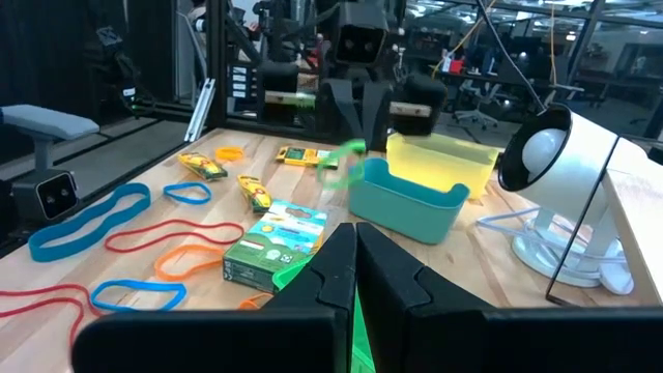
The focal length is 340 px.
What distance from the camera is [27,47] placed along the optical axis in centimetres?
226.1

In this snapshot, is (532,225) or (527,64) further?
(527,64)

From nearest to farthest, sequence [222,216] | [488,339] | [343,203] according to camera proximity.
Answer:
[488,339] < [222,216] < [343,203]

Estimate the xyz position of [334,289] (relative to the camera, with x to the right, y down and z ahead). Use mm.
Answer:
(1, 20, 64)

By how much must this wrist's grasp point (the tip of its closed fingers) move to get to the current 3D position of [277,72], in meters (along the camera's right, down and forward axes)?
(-0.060, -0.125, 0.208)

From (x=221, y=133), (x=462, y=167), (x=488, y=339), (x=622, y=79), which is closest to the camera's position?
(x=488, y=339)

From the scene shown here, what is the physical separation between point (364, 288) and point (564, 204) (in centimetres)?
35.6

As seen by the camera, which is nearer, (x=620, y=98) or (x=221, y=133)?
(x=221, y=133)

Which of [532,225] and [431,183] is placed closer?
[532,225]

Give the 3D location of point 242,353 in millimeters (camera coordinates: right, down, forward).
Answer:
(-9, 17, 34)

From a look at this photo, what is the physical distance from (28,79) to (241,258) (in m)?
2.91

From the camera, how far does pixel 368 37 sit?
311mm

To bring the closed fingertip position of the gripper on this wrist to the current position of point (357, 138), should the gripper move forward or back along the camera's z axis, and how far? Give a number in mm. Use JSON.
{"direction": "forward", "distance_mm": 183}

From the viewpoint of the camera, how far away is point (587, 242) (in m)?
0.39

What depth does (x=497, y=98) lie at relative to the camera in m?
3.54

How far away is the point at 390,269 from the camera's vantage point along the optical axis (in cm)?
7.3

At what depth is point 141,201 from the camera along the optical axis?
1.413ft

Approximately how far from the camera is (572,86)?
3.56m

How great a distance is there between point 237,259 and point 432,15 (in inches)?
153.93

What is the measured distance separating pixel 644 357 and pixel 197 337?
4.7 cm

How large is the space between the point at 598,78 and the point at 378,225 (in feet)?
14.02

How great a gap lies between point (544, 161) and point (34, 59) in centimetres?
311.2

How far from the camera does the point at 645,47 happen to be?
11.020 feet

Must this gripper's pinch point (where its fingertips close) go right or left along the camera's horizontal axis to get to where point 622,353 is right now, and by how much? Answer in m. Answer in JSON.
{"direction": "right", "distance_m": 0.020}

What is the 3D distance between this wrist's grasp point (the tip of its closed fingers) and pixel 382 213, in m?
0.34

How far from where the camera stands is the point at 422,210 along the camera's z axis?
1.344ft

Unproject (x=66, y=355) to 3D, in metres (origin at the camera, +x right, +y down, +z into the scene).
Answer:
(-0.191, 0.124, 0.242)
